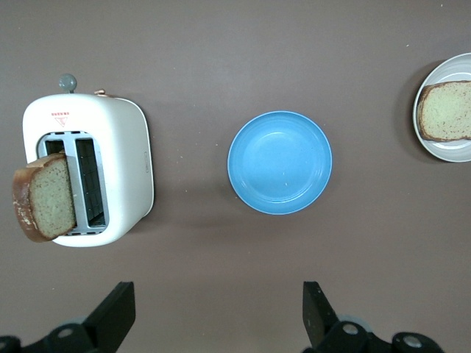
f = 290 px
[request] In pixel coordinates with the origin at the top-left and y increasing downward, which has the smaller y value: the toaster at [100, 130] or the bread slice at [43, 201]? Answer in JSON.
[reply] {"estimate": "the toaster"}
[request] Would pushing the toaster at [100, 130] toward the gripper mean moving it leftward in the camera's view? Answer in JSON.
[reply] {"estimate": "no"}
